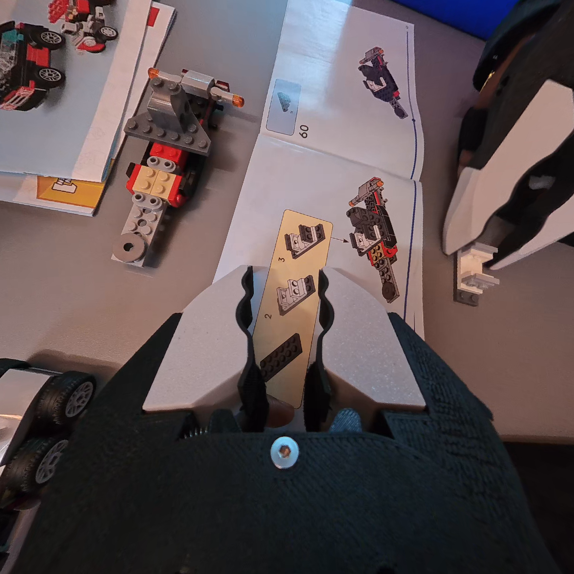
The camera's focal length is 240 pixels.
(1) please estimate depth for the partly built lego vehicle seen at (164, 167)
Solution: Approx. 137 millimeters
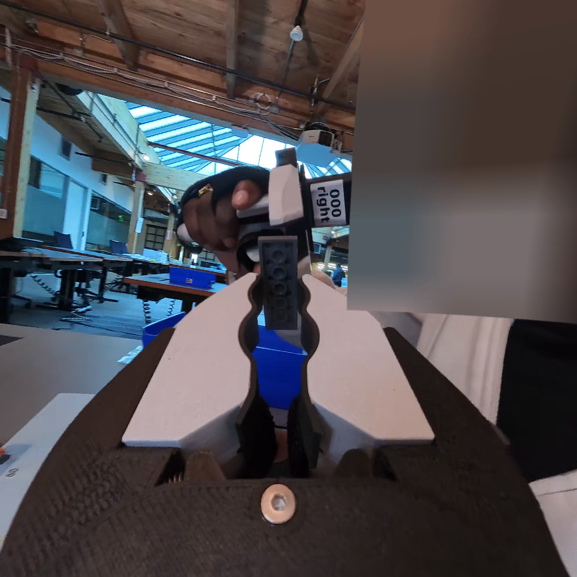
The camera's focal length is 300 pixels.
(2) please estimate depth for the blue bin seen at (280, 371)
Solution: Approx. 479 millimeters
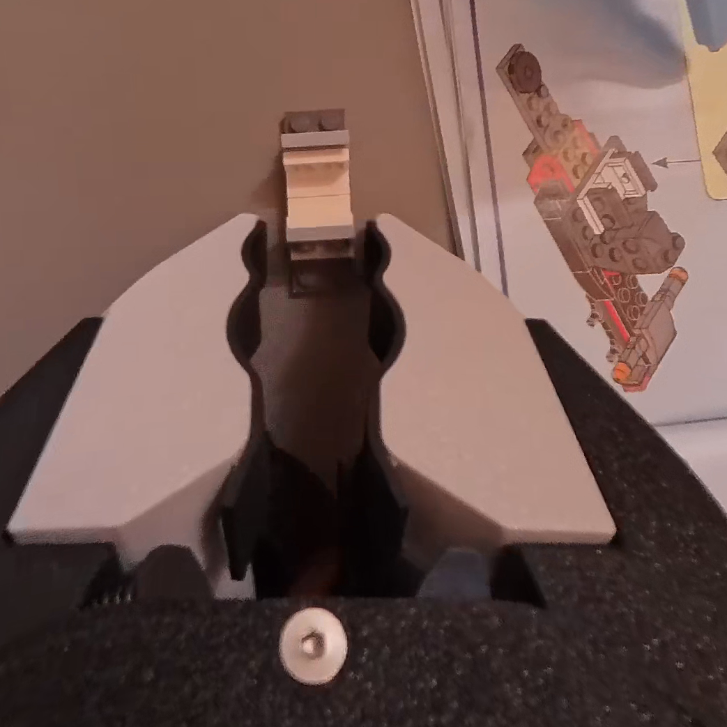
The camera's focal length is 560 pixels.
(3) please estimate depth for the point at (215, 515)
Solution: Approx. 74 millimeters
